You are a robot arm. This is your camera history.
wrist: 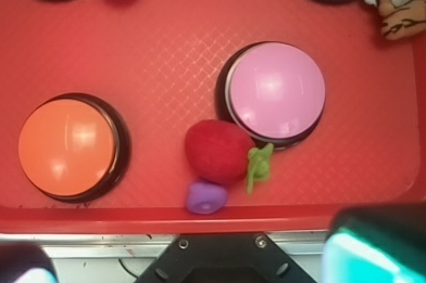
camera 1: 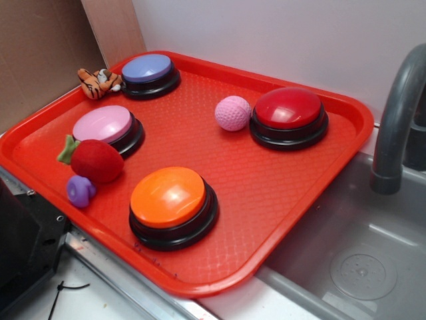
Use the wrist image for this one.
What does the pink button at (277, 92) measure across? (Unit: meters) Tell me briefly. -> Probably around 0.076 m.
